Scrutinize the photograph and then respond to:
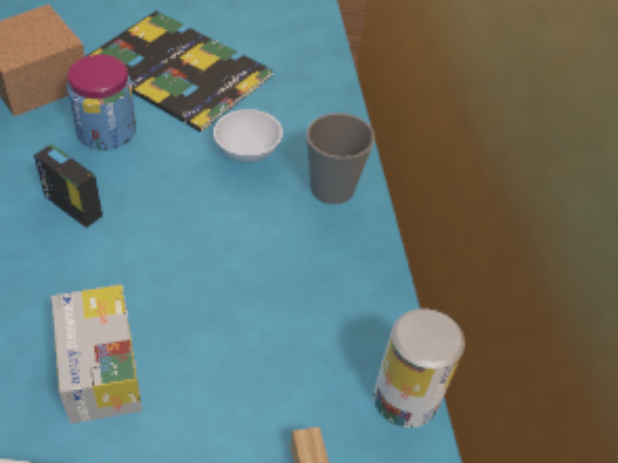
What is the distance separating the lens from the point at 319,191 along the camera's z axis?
992mm

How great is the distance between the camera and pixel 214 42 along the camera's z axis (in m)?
1.200

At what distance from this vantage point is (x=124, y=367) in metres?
0.742

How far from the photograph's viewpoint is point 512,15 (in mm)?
933

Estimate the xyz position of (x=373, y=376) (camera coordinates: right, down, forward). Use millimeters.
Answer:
(67, 155, 839)

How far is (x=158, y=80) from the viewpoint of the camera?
113.2 cm

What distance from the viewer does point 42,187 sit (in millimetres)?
960

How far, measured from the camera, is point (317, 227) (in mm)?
977

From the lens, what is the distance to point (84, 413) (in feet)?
2.486

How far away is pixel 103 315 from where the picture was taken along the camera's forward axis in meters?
0.782
